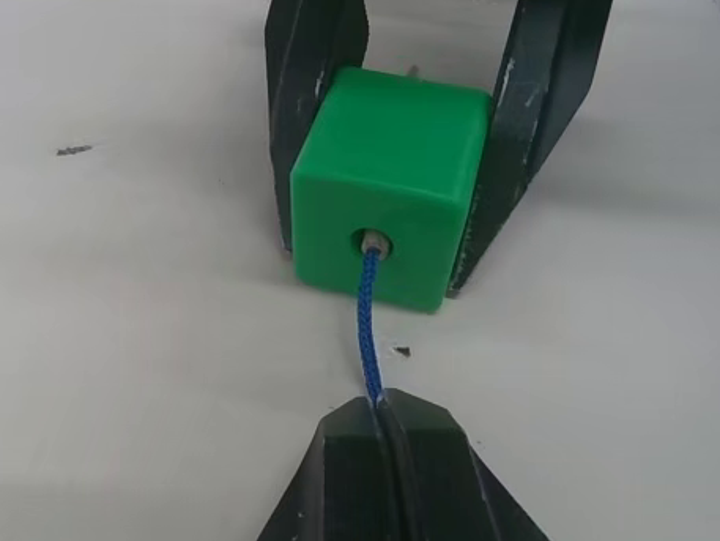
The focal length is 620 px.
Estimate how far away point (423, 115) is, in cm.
11.0
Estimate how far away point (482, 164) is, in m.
0.110
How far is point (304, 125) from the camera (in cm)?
11.4
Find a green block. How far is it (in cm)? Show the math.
Position in the image: (393, 149)
Endpoints: (295, 165), (468, 204)
Apparent size = √((468 - 295)² + (204 - 165)²) = 177 px
Actual size ≈ 2.9 cm
Distance from the camera = focal length · actual size / apparent size = 620 · 2.9 / 177 = 10.2 cm
